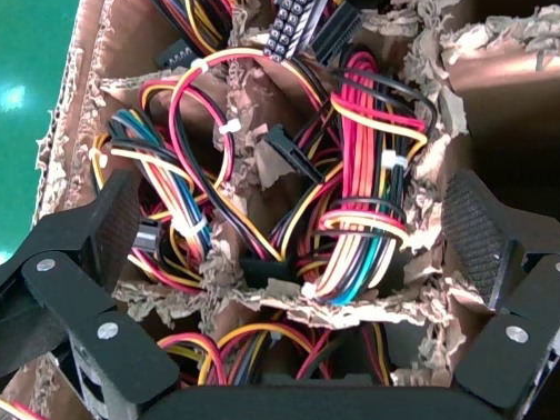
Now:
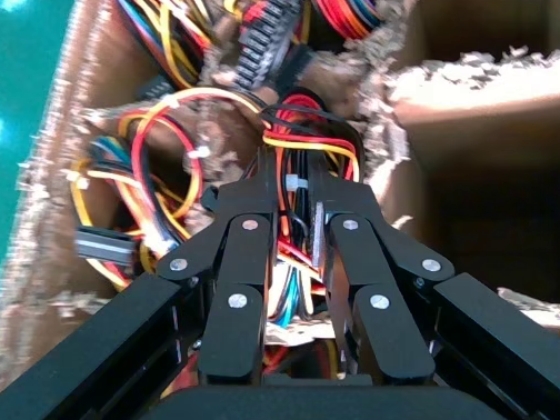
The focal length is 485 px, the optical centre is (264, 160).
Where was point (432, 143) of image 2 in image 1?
[486, 111]
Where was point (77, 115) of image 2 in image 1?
[94, 86]
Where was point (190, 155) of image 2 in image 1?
[221, 129]
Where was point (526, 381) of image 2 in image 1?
on the gripper
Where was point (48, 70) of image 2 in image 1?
[66, 34]
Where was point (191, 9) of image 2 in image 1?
out of view
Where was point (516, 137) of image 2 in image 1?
out of view
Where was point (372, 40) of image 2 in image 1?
out of view
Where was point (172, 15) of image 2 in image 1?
out of view
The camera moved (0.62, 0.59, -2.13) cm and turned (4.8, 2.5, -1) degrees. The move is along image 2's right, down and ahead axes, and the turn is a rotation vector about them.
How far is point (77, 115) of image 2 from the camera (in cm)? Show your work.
In image 1: (94, 86)
Lens distortion: small
Without the rotation = (94, 86) rotated by (-4.8, -2.5, 1) degrees = (73, 123)
Disparity in y = 123 - 115 = 8 px, too small to triangulate
Estimated depth: about 26.0 cm
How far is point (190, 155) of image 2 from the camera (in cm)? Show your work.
In image 1: (221, 129)
Lens distortion: small
Without the rotation = (221, 129) rotated by (-4.8, -2.5, 1) degrees = (200, 169)
Disparity in y = 169 - 155 = 14 px
Pixels from centre = 169 - 160 = 9 px
Depth = (focal length * move down - pixels from centre * move ahead) / disparity = (485 * 0.59 - 9 * (-2.13)) / 14 = (286.15 - (-19.17)) / 14 = 305.32 / 14 = 21.8 cm
